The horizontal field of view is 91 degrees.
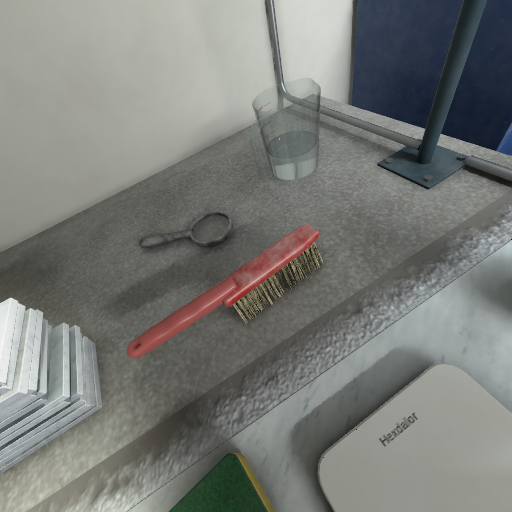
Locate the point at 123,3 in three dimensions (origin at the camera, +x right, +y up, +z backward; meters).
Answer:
(-0.253, 0.482, -0.475)

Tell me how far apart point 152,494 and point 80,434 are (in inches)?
5.11

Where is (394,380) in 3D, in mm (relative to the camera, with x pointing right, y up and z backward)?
(144, -130, -260)

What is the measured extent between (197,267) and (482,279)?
398 mm

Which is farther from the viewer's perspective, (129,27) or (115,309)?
(129,27)

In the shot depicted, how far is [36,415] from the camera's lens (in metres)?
0.269

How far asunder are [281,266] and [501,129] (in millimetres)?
622

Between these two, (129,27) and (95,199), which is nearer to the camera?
(129,27)

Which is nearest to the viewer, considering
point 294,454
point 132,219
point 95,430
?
point 294,454

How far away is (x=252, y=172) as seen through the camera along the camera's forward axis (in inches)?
22.57

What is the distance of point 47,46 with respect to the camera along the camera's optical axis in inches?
18.16

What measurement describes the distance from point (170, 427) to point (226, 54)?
0.760 metres

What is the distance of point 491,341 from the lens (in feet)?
0.857

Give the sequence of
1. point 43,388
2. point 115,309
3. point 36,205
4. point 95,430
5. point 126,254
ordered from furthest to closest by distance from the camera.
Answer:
point 36,205, point 126,254, point 115,309, point 95,430, point 43,388

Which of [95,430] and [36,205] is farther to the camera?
[36,205]

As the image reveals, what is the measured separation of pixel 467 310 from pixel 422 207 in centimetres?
18.5

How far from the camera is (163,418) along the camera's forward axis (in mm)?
297

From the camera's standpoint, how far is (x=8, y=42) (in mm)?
437

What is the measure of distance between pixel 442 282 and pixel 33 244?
82.2cm

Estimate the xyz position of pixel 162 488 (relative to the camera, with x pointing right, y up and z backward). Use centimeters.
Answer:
(-9.3, -23.2, -24.9)

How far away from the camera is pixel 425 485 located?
19.8 cm

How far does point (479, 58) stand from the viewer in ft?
1.694

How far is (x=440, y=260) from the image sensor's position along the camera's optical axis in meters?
0.338
